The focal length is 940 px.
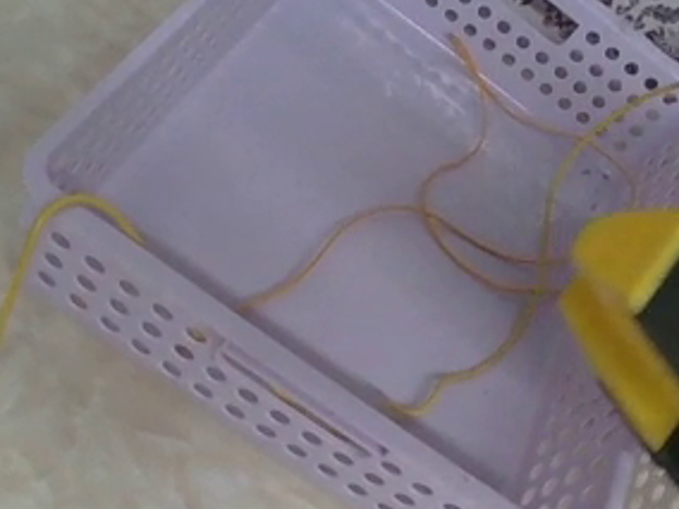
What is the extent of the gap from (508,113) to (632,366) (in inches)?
11.94

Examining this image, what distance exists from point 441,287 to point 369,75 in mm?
140

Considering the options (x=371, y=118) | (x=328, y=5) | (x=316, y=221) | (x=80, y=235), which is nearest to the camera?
(x=80, y=235)

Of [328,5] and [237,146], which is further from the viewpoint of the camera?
[328,5]

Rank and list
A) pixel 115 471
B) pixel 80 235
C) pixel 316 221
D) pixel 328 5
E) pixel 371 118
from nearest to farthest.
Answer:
pixel 80 235 < pixel 115 471 < pixel 316 221 < pixel 371 118 < pixel 328 5

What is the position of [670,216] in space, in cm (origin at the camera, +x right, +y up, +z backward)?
(8.9, 1.0, -25.0)

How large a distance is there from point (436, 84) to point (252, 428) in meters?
0.273

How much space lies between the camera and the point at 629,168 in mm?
574

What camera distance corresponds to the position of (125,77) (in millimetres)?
361

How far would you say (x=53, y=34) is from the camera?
463mm

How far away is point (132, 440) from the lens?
0.372m

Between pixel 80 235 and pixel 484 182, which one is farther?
pixel 484 182

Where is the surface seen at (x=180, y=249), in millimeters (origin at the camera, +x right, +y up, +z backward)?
(-71, 2, -427)

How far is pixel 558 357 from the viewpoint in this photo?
1.608 ft

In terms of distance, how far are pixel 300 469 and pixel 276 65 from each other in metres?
0.232

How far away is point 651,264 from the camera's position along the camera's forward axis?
24.5cm

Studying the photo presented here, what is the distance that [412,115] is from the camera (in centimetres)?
54.5

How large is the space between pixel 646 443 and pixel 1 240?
0.871 ft

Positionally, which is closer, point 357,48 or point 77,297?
point 77,297

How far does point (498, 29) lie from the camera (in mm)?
566

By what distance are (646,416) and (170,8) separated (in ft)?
1.096

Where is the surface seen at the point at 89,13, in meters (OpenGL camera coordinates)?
(-0.125, 0.121, -0.481)

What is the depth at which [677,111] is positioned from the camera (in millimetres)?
549
